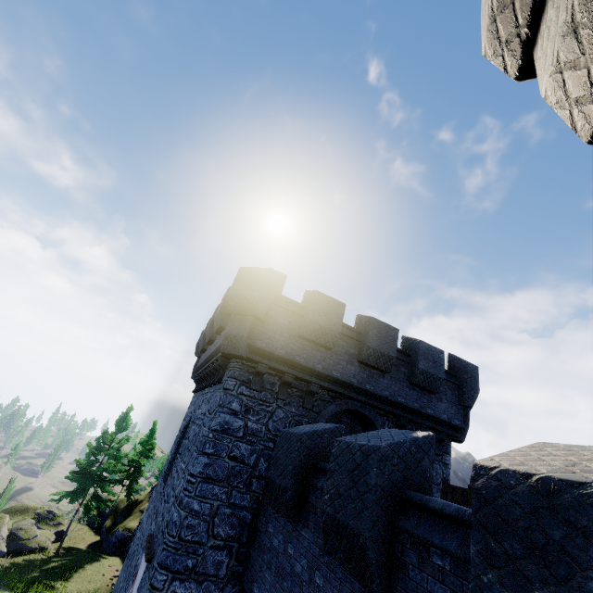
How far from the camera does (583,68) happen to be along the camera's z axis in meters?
1.79

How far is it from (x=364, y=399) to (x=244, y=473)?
4781mm

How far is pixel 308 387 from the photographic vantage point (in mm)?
10469

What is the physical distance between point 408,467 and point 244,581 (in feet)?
20.6

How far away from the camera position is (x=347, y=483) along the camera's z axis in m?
4.97

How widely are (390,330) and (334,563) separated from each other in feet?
26.0

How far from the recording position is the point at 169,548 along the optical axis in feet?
25.3

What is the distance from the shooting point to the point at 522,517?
8.86 feet

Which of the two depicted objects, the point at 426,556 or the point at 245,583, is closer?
the point at 426,556

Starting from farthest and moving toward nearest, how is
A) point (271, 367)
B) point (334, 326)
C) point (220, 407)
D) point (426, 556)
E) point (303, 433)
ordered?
point (334, 326) > point (271, 367) > point (220, 407) > point (303, 433) > point (426, 556)

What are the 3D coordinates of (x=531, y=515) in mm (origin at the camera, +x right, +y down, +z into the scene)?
(2098, 1957, 2648)

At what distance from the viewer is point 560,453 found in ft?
10.6

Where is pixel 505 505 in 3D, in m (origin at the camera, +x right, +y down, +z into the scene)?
(2.01, 2.01, 2.86)

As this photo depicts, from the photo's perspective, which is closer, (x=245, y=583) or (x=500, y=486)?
(x=500, y=486)

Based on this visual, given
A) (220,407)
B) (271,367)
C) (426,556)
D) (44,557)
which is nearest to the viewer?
(426,556)

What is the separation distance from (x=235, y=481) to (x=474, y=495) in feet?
24.6

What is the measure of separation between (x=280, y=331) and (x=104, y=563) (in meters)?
30.6

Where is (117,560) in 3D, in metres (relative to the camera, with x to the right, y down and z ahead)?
(-16.18, 23.80, 26.77)

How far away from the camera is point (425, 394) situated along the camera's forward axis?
12055 mm

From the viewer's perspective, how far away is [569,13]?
1.83 metres

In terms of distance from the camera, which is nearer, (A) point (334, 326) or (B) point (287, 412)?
(B) point (287, 412)

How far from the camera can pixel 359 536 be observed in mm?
4332

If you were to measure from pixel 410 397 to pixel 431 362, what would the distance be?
1.64 m
